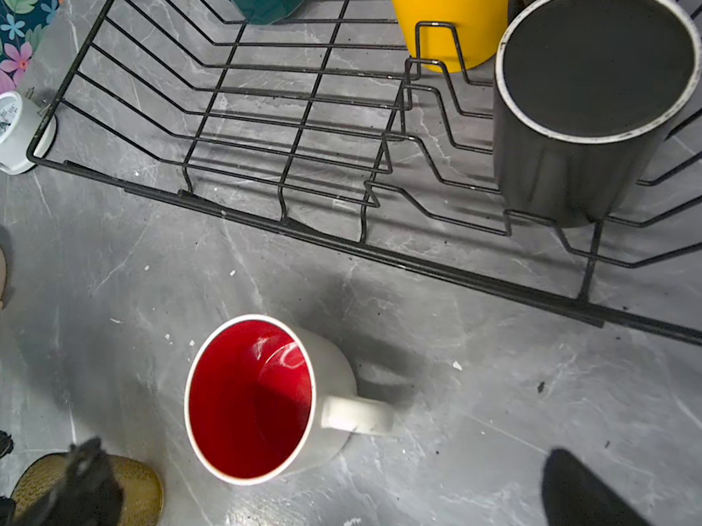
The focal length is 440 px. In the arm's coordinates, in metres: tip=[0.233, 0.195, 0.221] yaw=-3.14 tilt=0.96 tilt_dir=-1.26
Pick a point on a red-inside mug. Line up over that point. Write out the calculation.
Red-inside mug: at (248, 398)
Spot straight below the gripper: (458, 448)
Gap right in the image ≈ -0.136 m
Gap up in the image ≈ 0.029 m
Image right, in the arm's axes = (cos(yaw), sin(yaw)) = (cos(-3.14), sin(-3.14)) = (-1.000, -0.002)
Image up, in the arm's axes = (-sin(yaw), cos(yaw)) = (0.002, -1.000)
Move = gap right × image right + gap up × image up = -0.136 × (-1.000, -0.002) + 0.029 × (0.002, -1.000) = (0.136, -0.029) m
Goal = tip + move = (0.233, 0.195) + (0.136, -0.029) = (0.369, 0.166) m
Distance to move = √(0.136² + (-0.029)²) = 0.139 m
Lined up to begin with (within 0.02 m)? 0.139 ≥ 0.02, so no
